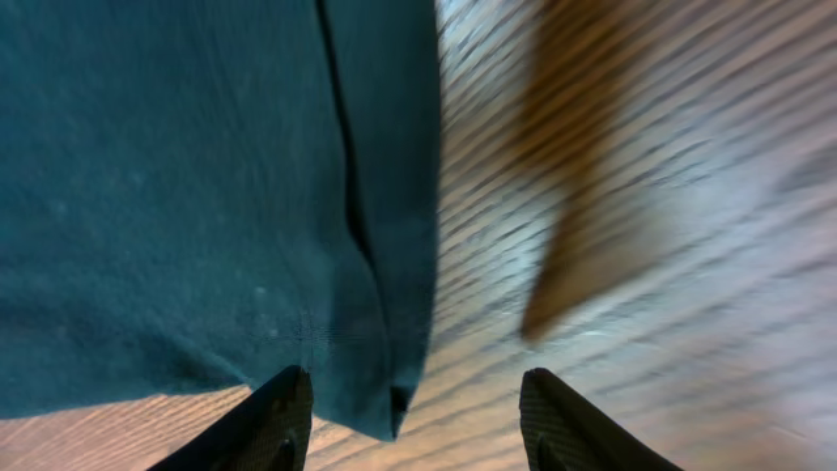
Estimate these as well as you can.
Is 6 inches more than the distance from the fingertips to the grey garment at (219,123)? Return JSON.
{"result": true}
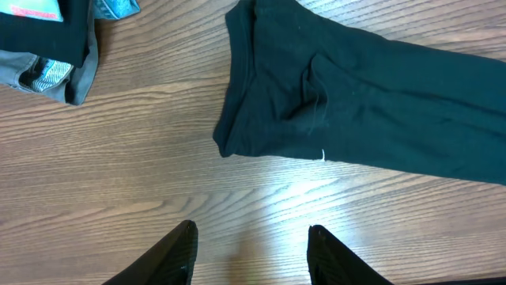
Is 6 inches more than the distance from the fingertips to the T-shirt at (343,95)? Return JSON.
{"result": false}
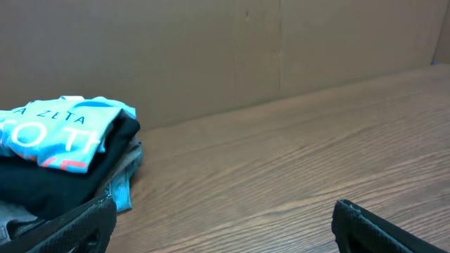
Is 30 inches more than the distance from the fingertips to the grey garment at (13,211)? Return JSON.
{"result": true}
